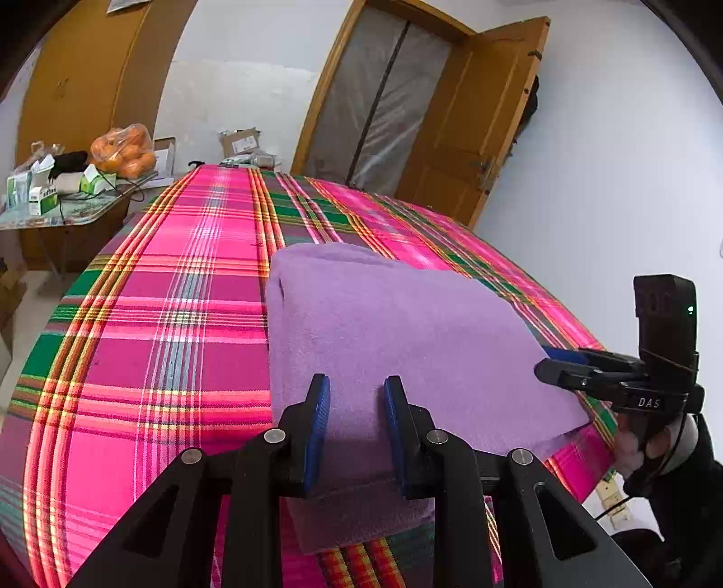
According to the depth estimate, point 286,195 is 43.8cm from the camera.
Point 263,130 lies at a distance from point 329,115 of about 51.8cm.
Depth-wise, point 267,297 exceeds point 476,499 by 13.3cm.
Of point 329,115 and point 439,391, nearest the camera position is point 439,391.
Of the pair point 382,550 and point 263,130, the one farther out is point 263,130.
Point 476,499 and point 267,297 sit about 16.9cm from each other.
